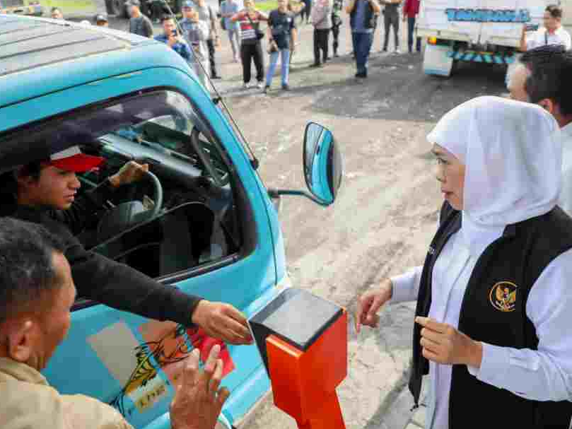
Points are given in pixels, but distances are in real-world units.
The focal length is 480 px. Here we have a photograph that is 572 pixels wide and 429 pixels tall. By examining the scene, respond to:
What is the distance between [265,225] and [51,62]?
1.08 meters

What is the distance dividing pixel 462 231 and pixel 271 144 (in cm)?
551

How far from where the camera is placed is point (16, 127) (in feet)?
4.84

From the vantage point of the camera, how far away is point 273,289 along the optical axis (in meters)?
2.42

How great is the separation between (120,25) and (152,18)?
1.45 meters

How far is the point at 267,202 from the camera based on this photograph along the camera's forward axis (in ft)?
7.52

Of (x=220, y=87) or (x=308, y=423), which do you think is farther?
(x=220, y=87)

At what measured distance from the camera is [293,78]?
10.2 meters

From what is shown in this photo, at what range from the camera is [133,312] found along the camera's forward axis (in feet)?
5.73

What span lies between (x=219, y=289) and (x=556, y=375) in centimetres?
132

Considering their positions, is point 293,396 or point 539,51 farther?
point 539,51

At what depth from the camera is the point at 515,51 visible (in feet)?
29.1

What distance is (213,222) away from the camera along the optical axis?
2.27 m

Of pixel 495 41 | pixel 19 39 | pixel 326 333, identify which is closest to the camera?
pixel 326 333

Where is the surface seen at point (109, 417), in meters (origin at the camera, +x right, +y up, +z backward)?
(-0.37, -0.42, -1.02)

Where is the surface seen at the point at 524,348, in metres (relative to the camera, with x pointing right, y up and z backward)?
(0.71, -0.40, -1.41)

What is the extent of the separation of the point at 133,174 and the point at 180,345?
0.99 m

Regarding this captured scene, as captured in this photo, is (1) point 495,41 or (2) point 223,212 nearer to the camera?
(2) point 223,212

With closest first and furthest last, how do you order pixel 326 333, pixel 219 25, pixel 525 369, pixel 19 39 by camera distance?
pixel 326 333 → pixel 525 369 → pixel 19 39 → pixel 219 25

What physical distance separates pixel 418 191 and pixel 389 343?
2.57 metres

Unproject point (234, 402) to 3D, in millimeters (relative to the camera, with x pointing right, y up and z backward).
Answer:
(-246, -900, -2318)

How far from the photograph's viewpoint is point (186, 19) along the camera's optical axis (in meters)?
9.17

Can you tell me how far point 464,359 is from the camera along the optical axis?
135 centimetres
